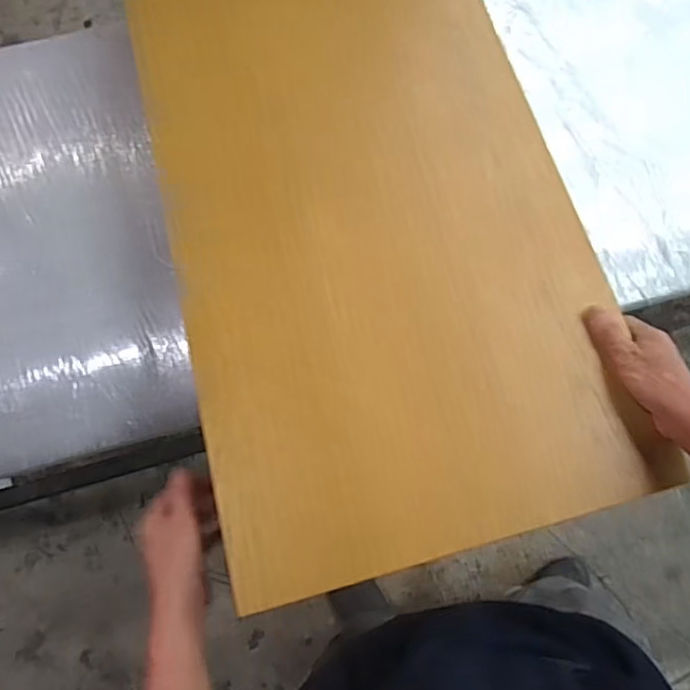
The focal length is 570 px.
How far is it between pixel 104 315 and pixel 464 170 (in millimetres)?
450

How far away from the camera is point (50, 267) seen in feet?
2.341

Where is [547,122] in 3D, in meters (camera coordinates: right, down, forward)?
(0.264, -0.291, 0.726)

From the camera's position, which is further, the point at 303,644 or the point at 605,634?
the point at 303,644

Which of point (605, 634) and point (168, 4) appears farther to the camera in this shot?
point (168, 4)

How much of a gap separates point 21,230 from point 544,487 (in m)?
0.680

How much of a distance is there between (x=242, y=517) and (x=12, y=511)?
3.819 feet

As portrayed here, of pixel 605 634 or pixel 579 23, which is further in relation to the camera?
pixel 579 23

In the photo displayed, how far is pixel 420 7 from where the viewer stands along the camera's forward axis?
2.102ft

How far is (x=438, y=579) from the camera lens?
1.303m

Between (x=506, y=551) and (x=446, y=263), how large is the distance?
38.49 inches

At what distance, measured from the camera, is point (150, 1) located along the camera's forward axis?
0.613 metres

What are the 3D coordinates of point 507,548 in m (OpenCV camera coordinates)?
(0.368, 0.456, 1.309)

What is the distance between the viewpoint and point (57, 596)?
1.352 m

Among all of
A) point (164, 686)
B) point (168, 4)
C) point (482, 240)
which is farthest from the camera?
point (168, 4)

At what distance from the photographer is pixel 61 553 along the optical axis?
54.34 inches

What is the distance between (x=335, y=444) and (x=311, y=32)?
1.511 ft

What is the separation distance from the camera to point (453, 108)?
1.929 feet

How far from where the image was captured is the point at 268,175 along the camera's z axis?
1.851 feet

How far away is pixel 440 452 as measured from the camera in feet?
1.606

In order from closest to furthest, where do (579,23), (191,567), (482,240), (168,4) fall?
(191,567)
(482,240)
(168,4)
(579,23)

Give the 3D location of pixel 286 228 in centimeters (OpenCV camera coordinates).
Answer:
(-5.6, -11.4, 55.2)

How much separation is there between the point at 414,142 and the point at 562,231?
174mm
